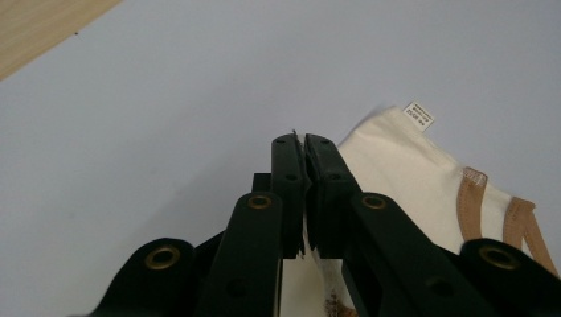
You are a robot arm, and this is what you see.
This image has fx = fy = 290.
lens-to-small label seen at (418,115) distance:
20.9 centimetres
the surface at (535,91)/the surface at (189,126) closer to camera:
the surface at (189,126)
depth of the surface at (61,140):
18.5 centimetres
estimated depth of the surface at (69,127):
18.8 centimetres
